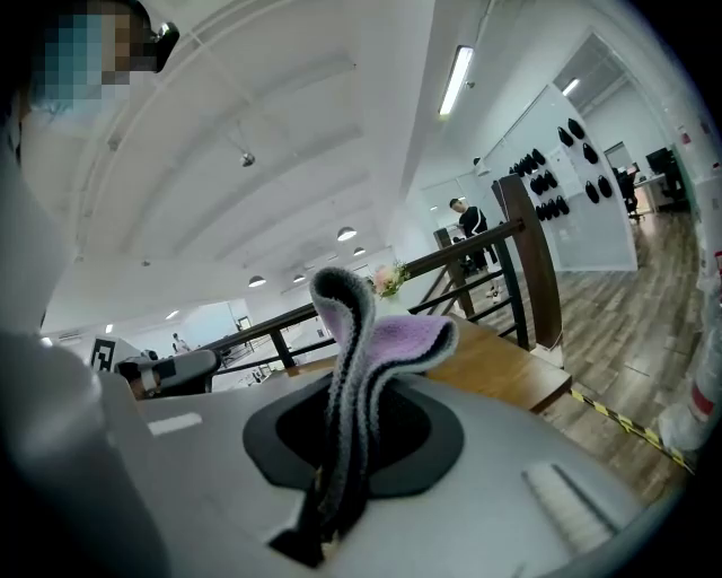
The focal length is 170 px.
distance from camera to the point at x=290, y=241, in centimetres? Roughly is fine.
Looks like 576 centimetres.
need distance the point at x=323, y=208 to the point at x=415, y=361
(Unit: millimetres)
It comes to 5883 millimetres.
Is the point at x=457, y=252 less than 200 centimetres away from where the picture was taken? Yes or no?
Yes.
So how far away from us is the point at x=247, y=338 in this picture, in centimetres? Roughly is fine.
About 120 centimetres from the camera.
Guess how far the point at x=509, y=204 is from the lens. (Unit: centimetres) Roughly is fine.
Around 101 centimetres.
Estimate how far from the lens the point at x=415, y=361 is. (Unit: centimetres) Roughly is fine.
I'd say 9 centimetres.
